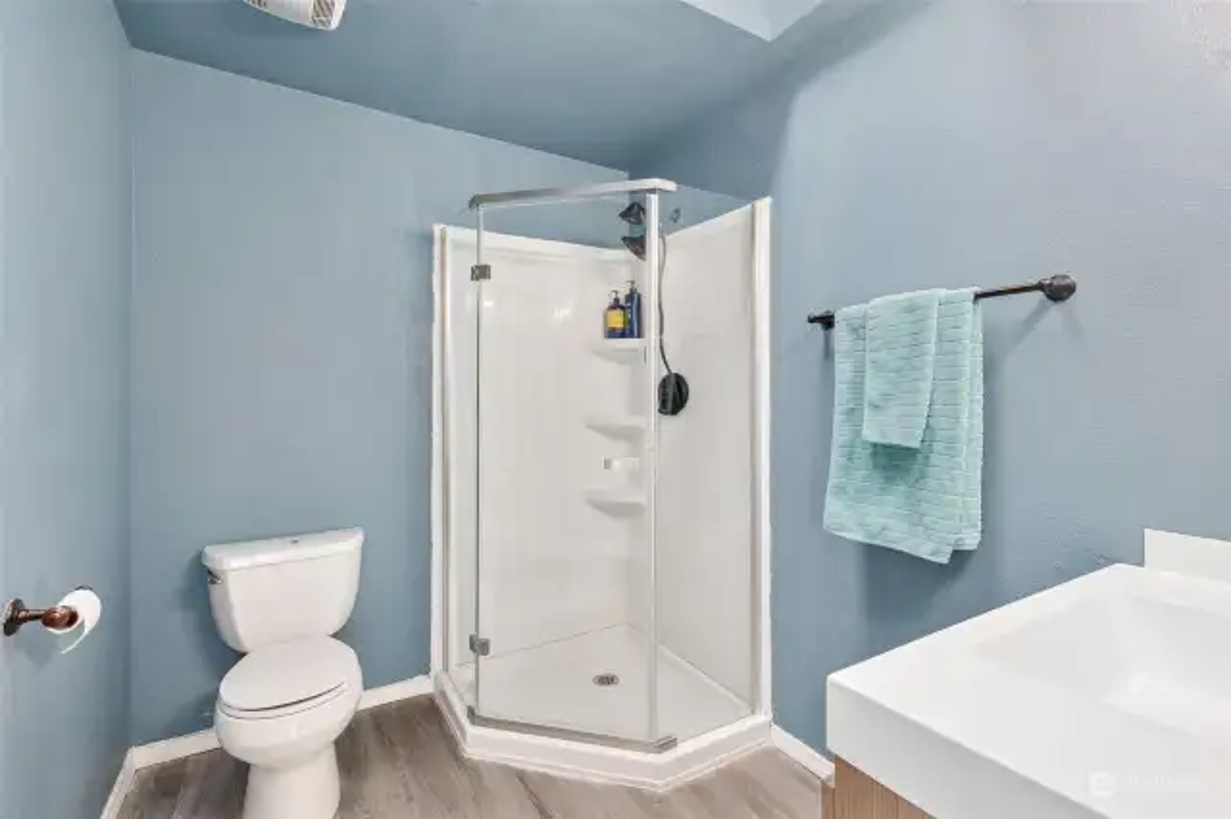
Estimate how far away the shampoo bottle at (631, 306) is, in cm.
238.5
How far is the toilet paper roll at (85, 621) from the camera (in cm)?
98.1
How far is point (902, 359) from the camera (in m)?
1.468
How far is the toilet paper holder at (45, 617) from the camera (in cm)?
93.3
